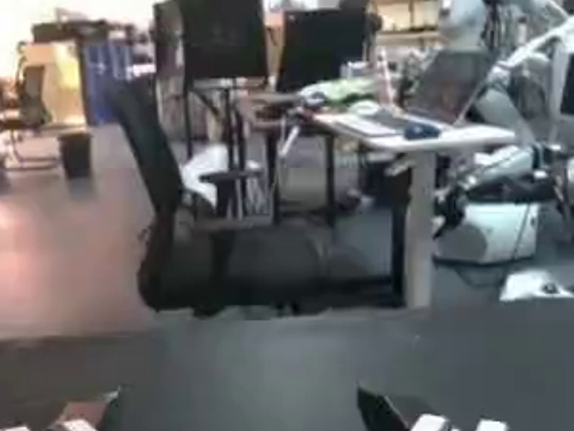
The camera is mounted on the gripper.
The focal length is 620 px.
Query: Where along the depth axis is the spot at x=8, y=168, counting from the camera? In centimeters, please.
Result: Close to 563.9 cm.
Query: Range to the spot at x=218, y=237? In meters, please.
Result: 1.633 m.
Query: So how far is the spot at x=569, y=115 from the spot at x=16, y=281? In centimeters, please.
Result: Estimated: 261.5 cm.
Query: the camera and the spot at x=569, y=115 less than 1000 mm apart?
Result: nope
